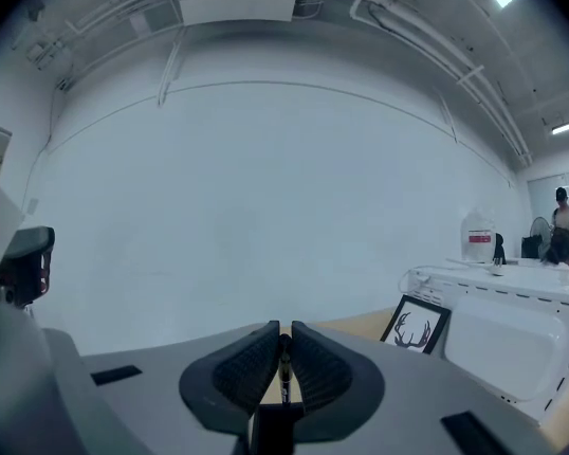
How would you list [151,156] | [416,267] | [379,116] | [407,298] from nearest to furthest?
1. [407,298]
2. [151,156]
3. [416,267]
4. [379,116]

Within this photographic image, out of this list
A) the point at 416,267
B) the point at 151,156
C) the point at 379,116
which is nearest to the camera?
the point at 151,156

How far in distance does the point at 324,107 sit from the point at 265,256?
97.8cm

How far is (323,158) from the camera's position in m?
0.845

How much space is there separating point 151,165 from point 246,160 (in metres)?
0.557

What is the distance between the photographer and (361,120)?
2.994 ft

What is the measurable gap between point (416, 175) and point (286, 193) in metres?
0.954

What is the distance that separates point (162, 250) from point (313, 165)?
0.910 meters

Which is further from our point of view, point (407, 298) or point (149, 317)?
point (149, 317)

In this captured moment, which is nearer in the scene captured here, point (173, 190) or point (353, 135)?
point (173, 190)

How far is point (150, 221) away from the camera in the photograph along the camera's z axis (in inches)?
27.78

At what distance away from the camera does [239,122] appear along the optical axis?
0.811 metres

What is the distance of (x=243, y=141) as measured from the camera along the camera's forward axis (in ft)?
2.633

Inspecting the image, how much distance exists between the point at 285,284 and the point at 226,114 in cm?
99.6

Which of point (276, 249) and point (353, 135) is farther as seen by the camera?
point (353, 135)

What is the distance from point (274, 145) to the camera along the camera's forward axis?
2.688 feet

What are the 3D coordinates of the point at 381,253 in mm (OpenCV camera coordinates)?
(560, 142, 831)

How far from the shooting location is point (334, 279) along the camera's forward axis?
78.2cm

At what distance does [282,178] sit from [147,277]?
89.6 centimetres

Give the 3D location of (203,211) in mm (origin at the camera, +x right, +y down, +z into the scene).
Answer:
(-400, -86, 745)

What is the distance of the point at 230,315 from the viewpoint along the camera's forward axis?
70.4cm

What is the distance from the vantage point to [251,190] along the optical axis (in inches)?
30.73

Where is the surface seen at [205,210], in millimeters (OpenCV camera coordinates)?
(-389, -91, 746)
